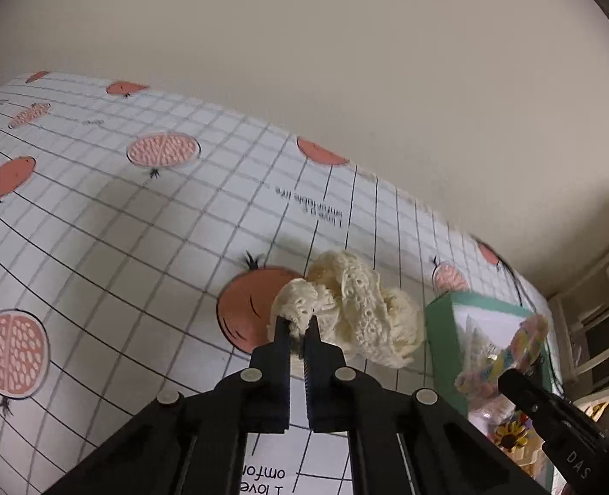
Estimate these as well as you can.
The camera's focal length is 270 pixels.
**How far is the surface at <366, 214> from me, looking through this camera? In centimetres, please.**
I'd estimate 26.0 centimetres.

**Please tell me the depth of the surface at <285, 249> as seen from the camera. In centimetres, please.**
I'd estimate 19.7 centimetres.

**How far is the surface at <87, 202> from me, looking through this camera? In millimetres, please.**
Close to 151 millimetres.

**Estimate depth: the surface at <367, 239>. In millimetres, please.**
Close to 239 millimetres.

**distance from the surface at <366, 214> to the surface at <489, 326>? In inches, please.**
About 7.6 inches.

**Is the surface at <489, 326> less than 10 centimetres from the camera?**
Nope

